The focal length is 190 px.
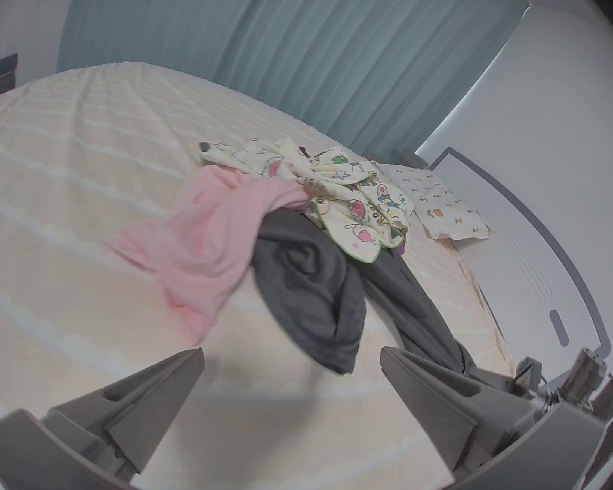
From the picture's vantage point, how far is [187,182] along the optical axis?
0.21 metres

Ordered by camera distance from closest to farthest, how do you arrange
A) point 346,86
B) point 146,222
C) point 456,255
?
point 146,222, point 456,255, point 346,86

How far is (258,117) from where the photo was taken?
2.040ft

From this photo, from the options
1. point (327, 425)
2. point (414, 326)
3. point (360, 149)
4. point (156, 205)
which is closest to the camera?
point (327, 425)

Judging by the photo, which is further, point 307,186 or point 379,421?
point 307,186

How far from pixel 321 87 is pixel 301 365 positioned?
155.7 cm

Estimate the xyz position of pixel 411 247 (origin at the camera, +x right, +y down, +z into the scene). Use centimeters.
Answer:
(30.8, 0.6, 53.5)

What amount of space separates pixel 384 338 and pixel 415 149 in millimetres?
1800

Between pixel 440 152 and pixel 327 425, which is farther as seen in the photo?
pixel 440 152

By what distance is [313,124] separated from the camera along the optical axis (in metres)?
1.34

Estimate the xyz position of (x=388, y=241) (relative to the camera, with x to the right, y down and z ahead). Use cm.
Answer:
(12.3, -0.6, 28.5)

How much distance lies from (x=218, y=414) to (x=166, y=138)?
38.3 cm

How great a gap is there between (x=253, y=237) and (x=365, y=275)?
0.16m

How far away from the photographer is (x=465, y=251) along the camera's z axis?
34.35 inches

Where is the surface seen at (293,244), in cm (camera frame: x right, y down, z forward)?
(-1.3, -0.1, 19.8)

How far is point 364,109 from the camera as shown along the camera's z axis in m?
1.27

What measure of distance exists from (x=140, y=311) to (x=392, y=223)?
331mm

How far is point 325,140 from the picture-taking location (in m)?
0.93

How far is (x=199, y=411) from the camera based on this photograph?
0.09m

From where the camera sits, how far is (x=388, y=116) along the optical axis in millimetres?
1313

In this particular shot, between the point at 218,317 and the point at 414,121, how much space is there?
73.54 inches

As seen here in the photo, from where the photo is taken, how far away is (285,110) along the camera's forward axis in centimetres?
124.0
